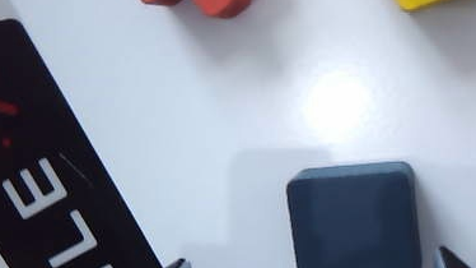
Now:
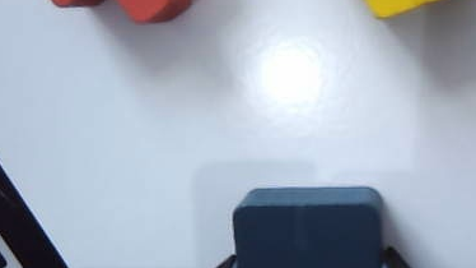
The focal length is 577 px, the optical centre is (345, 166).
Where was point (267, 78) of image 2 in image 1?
[312, 65]
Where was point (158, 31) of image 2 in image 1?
[223, 26]
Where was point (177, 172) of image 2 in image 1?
[234, 147]
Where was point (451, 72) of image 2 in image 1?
[468, 58]
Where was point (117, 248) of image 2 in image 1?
[182, 212]
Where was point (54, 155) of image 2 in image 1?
[133, 131]
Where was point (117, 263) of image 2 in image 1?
[181, 226]
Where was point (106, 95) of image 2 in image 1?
[178, 80]
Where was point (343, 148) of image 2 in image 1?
[374, 126]
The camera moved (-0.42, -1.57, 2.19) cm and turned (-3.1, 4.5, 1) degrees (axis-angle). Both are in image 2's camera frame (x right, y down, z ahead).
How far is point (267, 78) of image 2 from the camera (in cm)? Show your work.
Match in image 1: (312, 65)
Lens distortion: small
With the camera's turn undone = (312, 65) rotated by (3.1, -4.5, -1) degrees = (264, 33)
Parallax in y = 33 - 78 = -45 px
Pixels from centre = 33 - 166 = -133 px
Depth = (focal length * move down - pixels from centre * move ahead) / parallax = (577 * (-1.57) - (-133) * 2.19) / (-45) = (-905.89 - (-291.27)) / (-45) = -614.62 / (-45) = 13.7 cm
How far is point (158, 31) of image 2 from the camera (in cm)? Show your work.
Match in image 1: (223, 26)
Lens distortion: small
With the camera's turn undone = (223, 26) rotated by (3.1, -4.5, -1) degrees = (170, -8)
Parallax in y = -8 - 31 = -39 px
Pixels from centre = -8 - 166 = -174 px
Depth = (focal length * move down - pixels from centre * move ahead) / parallax = (577 * (-1.57) - (-174) * 2.19) / (-39) = (-905.89 - (-381.06)) / (-39) = -524.83 / (-39) = 13.5 cm
